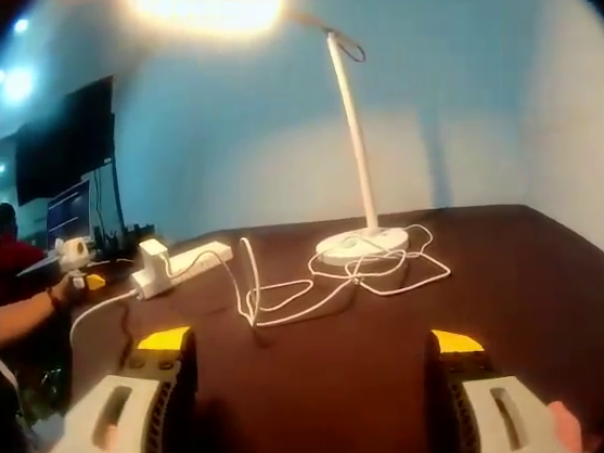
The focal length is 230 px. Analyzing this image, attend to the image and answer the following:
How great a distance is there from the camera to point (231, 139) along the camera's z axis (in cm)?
83.0

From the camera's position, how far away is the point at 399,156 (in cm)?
54.1

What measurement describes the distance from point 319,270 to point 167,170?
1.24 metres

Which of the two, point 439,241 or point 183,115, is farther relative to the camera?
point 183,115

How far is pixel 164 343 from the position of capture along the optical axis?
0.08 metres

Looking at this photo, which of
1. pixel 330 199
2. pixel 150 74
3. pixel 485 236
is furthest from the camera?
pixel 150 74

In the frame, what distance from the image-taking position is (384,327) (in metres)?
0.15

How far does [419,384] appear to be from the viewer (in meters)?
0.09

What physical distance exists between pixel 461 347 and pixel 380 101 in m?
0.61

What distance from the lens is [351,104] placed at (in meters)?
0.32

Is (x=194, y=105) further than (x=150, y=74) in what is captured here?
No

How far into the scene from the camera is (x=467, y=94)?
1.281 feet

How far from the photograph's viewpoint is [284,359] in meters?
0.14

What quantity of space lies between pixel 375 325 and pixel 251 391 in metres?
0.10

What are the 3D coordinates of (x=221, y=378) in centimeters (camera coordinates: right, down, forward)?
(-5.8, 10.7, 12.8)

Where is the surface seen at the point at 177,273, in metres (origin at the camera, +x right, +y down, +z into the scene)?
(-0.205, 0.076, 0.331)

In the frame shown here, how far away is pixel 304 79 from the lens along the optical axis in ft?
2.02

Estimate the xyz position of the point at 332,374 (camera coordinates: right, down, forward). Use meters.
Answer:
(0.018, 0.092, 0.120)

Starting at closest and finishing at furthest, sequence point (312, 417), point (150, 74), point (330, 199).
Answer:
1. point (312, 417)
2. point (330, 199)
3. point (150, 74)

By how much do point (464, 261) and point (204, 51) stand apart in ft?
4.18

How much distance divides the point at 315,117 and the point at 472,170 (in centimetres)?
46.9

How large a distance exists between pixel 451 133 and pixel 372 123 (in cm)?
21.5

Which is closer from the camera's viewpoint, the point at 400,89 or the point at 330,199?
the point at 400,89
